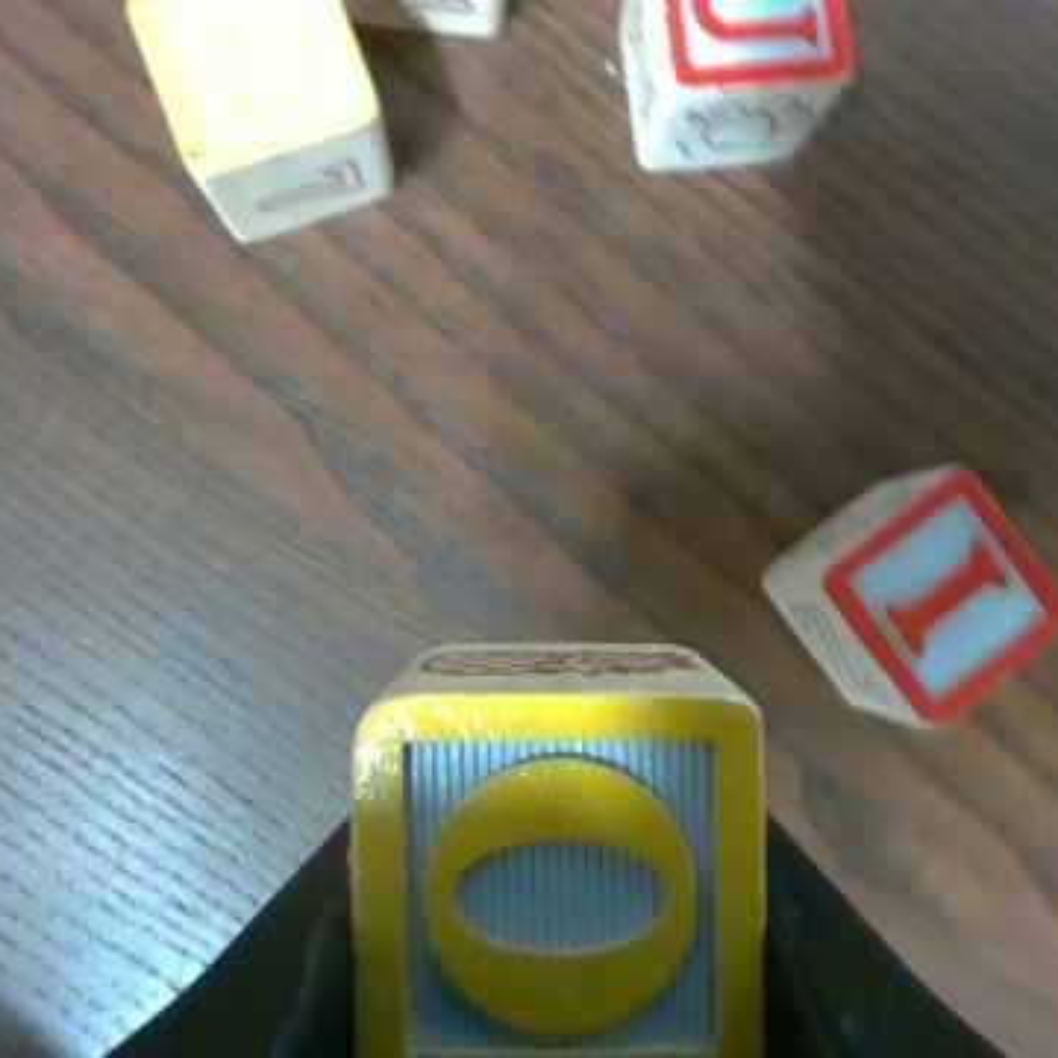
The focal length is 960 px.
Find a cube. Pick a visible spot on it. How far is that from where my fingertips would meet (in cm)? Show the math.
Where the fingertips would meet: pixel (531, 868), depth ≈ 9.5 cm
Cube: pixel (257, 63), depth ≈ 14.1 cm
Forward = object depth − fingertip depth = 14.1 − 9.5 = 4.6 cm
Right of the fingertips ≈ -4.1 cm
Down from the fingertips ≈ -10.3 cm
Total distance = √(forward² + right² + down²) = √(4.6² + (-4.1)² + (-10.3)²) = 12.0 cm
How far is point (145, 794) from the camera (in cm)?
16.4
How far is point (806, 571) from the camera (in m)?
0.152
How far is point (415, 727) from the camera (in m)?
0.073
